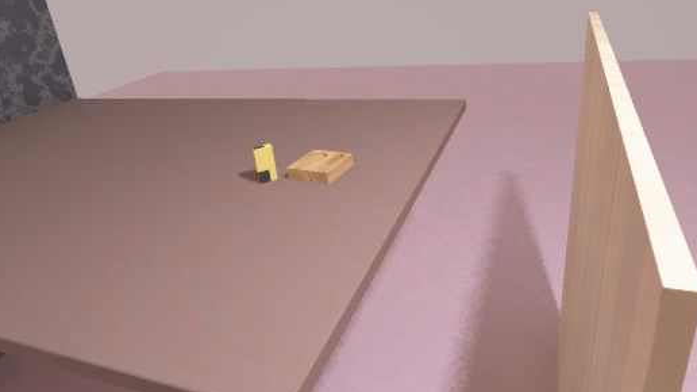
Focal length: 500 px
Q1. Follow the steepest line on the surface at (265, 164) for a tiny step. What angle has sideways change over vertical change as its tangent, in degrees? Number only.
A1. 0

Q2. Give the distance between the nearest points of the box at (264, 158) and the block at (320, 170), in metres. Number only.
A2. 0.023

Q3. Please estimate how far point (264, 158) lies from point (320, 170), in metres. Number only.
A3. 0.121

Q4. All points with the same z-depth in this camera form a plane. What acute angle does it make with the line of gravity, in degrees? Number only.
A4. 26

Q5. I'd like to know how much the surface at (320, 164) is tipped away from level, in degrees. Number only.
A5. 3

